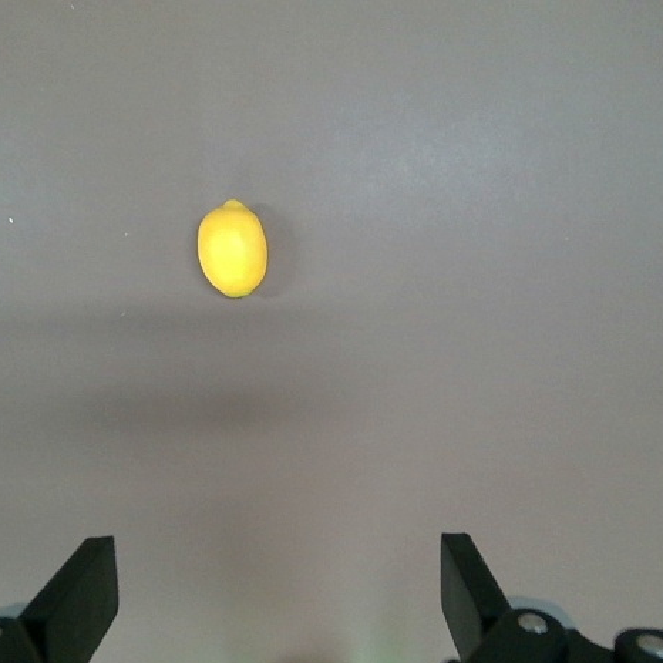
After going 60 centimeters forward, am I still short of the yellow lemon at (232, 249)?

nope

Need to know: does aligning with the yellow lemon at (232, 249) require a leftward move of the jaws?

yep

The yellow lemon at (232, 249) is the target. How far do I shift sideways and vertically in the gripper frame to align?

left: 6.1 centimeters / up: 10.5 centimeters

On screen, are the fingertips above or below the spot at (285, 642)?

above

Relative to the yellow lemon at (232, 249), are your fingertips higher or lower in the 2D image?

lower

